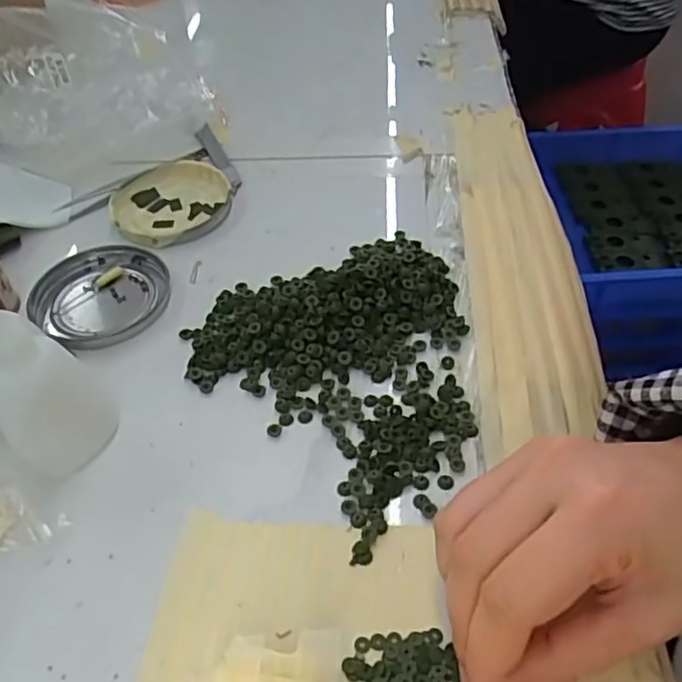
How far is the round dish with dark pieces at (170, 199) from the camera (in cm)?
44.0
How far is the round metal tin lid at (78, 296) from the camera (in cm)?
38.4
